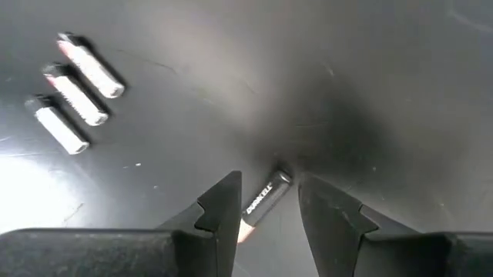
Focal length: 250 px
Q: Figure out the distance from the fingertips to the Duracell battery at pixel (278, 185). Report lengths in cm.
A: ~2.3 cm
Q: What is the remaining forward travel for the fingers to reach the silver battery at pixel (95, 116) (cm)?
A: ~4.9 cm
Q: In the wrist image, what vertical offset does the silver battery at pixel (95, 116) have from the end effector's pointing axis (cm)?
A: 1.8 cm up
